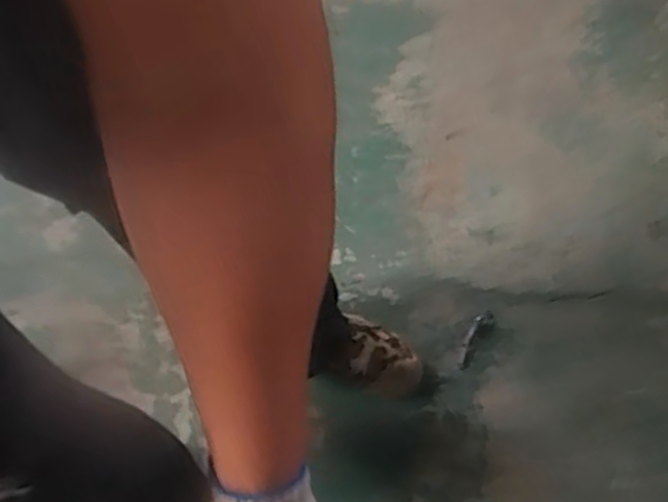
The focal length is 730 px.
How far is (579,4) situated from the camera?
1399 mm

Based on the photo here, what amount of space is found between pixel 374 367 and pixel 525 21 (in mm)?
782

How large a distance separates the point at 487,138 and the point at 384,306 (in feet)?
1.253

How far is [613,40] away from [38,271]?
3.648 ft

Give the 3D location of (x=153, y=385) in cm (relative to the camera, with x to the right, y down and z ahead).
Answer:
(-27.9, 21.9, 122.0)

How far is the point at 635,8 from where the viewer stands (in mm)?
1393

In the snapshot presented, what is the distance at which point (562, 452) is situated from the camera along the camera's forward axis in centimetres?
99.7

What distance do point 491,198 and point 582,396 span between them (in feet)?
1.273

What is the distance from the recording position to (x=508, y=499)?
983 mm

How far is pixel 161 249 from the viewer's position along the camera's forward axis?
0.361m

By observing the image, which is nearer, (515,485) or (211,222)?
(211,222)

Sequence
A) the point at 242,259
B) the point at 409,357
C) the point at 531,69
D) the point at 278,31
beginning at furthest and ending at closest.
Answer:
the point at 531,69 > the point at 409,357 > the point at 242,259 > the point at 278,31

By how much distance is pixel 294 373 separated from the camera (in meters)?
0.393

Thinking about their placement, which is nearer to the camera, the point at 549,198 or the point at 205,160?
the point at 205,160

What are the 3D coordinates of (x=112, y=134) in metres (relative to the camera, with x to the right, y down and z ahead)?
(-0.092, -0.048, 0.349)

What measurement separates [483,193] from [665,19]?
52.1cm

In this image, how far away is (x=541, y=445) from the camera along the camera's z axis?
1.007m

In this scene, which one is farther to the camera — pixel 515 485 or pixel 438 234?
pixel 438 234

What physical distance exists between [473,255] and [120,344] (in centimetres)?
59.8

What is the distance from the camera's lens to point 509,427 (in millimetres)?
1026

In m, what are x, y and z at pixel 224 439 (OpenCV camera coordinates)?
(-0.057, 0.102, 0.402)

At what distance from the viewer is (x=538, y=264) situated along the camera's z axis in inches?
45.48

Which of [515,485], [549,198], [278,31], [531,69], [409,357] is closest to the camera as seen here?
[278,31]
